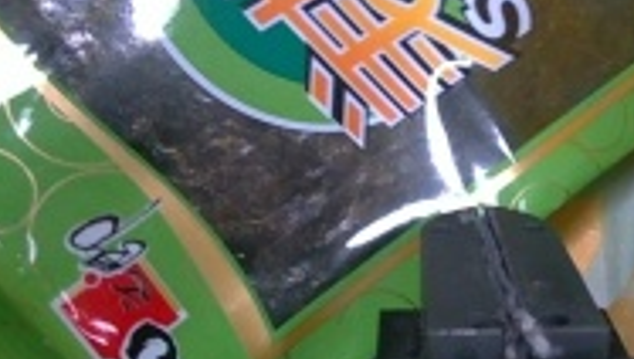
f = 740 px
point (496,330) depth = 7.5 centimetres.
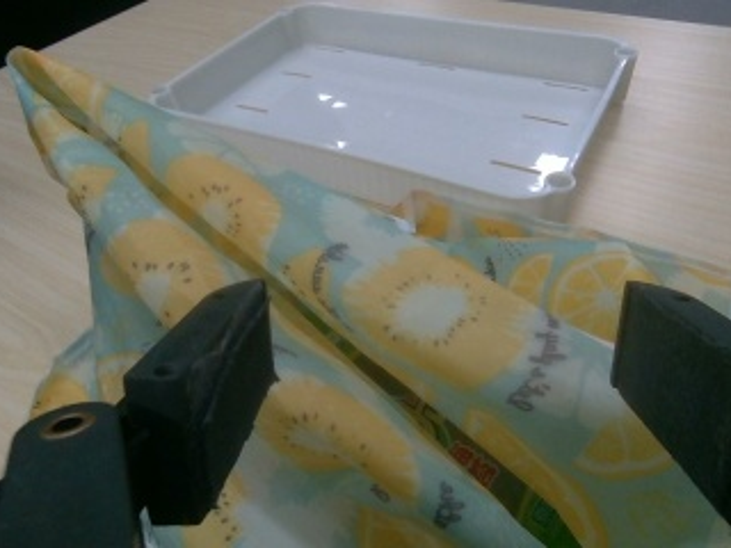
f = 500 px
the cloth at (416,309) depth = 13.0 centimetres.
